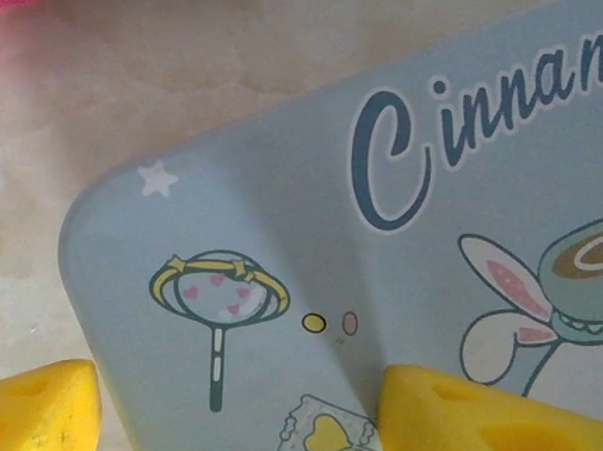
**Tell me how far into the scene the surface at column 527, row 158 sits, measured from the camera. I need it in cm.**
10.3

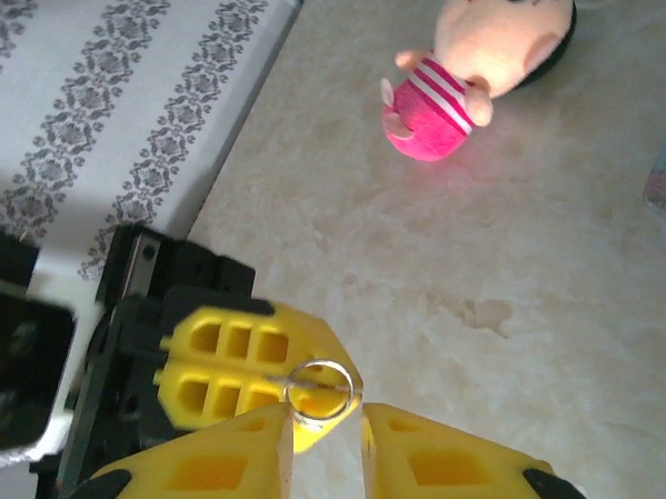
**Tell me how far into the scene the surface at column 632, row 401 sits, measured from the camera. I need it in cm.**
26.2

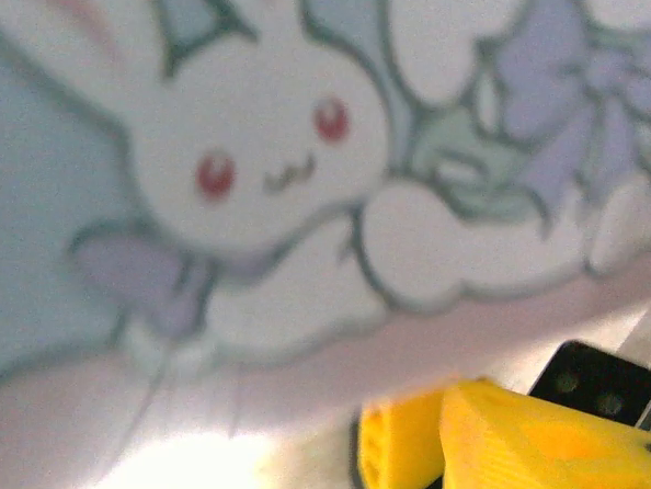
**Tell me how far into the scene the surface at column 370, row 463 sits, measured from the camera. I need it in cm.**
15.2

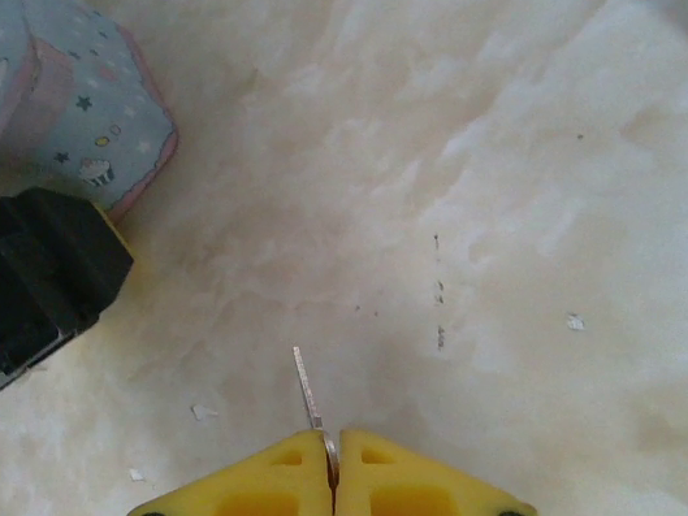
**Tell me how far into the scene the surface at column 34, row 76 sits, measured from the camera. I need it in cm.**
20.3

